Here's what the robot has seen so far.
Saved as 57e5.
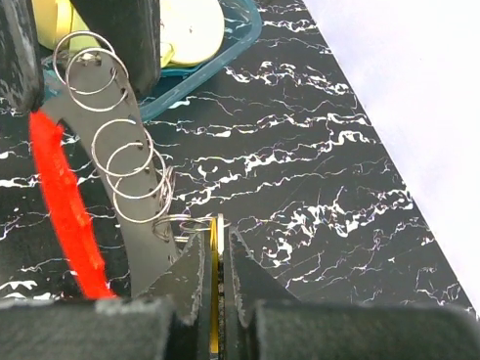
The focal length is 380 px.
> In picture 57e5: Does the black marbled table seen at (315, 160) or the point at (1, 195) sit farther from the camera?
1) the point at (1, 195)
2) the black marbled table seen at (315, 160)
2
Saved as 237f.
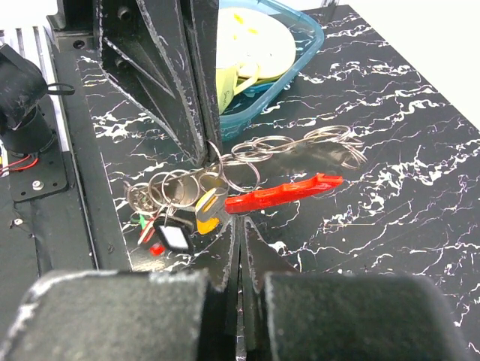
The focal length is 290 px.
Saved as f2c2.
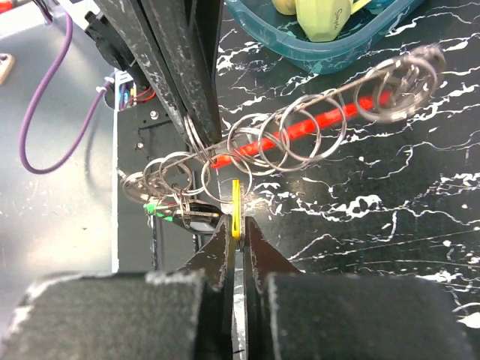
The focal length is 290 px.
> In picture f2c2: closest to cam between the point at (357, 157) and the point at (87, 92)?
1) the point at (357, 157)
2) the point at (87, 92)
1
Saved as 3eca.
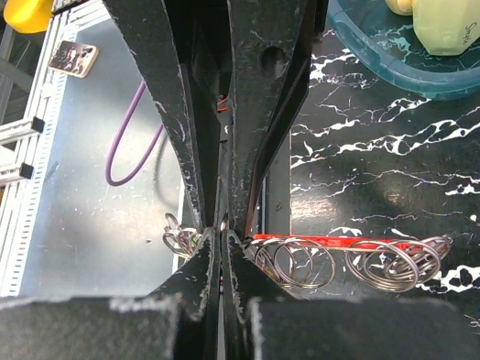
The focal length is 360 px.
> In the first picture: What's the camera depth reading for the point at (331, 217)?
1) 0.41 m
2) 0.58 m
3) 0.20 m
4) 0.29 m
2
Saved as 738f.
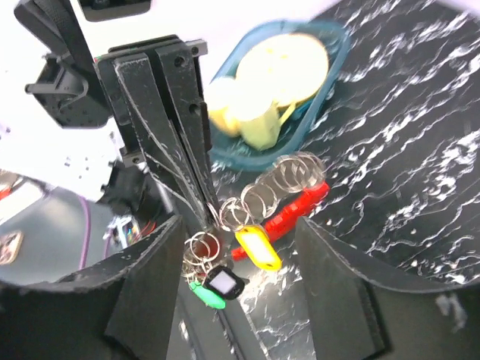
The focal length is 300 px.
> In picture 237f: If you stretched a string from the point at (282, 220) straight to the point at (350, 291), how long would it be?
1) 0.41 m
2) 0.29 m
1
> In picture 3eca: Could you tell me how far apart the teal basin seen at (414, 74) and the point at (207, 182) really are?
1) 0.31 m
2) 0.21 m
1
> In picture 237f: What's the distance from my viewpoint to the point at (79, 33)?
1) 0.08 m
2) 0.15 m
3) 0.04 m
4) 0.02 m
2
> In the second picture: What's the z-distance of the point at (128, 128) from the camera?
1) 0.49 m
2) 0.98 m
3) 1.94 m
1
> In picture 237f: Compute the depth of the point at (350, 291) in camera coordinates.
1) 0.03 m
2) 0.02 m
1
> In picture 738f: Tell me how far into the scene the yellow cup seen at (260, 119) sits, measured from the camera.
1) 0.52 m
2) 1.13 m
1
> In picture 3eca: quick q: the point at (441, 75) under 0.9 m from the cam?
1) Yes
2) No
1
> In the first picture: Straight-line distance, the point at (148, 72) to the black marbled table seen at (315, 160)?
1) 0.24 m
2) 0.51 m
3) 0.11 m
2
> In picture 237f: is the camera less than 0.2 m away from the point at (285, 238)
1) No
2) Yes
1
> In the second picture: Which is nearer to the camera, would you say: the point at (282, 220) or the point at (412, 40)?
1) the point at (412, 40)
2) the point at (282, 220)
2
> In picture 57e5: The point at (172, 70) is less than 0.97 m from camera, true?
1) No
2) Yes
2
